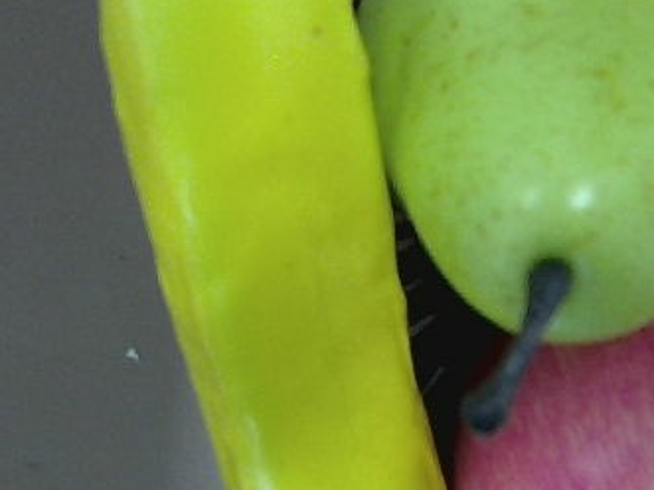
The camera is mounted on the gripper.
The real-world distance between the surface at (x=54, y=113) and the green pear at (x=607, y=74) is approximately 135 millimeters.
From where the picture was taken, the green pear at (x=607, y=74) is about 104 millimeters away.
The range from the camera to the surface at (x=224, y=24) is 107 millimeters.
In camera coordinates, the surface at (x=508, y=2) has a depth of 113 millimeters.
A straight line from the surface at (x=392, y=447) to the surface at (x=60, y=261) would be 111 millimeters long.
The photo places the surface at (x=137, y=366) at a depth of 227 millimeters.
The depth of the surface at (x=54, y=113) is 202 millimeters.
